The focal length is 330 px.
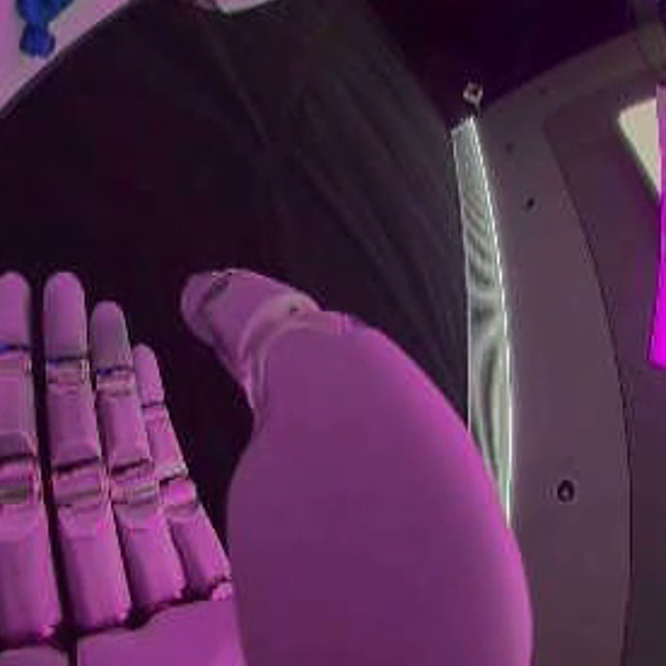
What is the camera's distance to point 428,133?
2064 mm

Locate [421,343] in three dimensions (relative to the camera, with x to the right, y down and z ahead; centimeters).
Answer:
(37.9, 3.0, 141.3)

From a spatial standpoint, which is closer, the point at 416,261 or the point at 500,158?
the point at 416,261

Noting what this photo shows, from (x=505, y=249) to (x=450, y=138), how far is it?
3.224 feet

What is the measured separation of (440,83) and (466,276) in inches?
50.59

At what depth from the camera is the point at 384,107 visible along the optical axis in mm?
1544

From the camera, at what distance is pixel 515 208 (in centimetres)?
207.9

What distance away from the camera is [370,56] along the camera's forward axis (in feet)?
5.158

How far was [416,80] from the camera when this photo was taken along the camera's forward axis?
216.3 centimetres

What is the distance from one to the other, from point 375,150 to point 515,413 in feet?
4.237

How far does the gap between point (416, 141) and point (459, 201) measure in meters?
0.707

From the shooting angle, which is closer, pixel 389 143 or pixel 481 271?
pixel 389 143

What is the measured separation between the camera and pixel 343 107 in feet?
3.868

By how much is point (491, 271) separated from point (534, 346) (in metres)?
0.502

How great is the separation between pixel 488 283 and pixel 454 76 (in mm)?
1360

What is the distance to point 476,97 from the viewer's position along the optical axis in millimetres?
2411

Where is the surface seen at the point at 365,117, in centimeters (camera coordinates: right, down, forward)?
(16.8, -73.1, 132.7)

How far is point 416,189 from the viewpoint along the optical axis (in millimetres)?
1649

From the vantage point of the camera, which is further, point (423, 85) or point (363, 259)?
point (423, 85)

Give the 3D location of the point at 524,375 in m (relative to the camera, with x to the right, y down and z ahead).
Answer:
(1.092, 0.146, 1.735)

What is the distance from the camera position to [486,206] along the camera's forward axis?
2.275m
